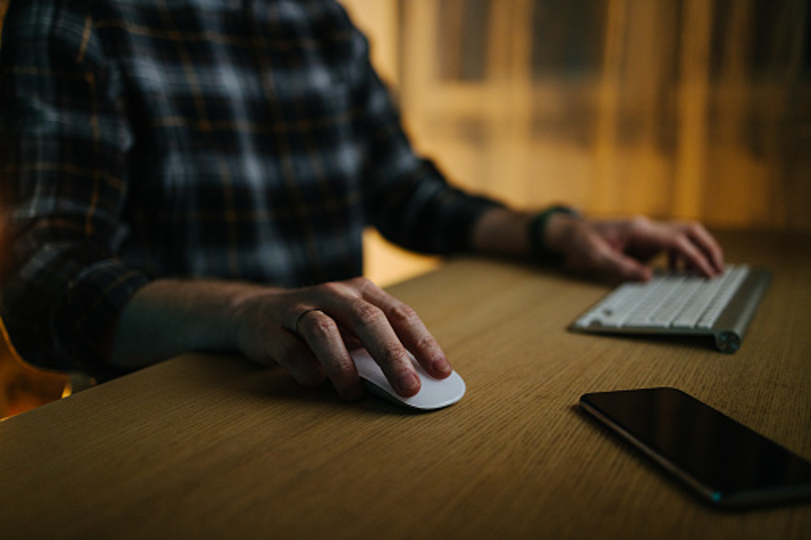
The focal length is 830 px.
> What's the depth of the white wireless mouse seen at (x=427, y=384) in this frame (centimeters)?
59.3 cm, roughly.
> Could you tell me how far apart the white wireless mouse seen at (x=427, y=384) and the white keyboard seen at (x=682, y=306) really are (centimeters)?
Close to 30.3 cm.
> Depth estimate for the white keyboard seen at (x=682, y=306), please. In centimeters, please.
76.9 cm, roughly.
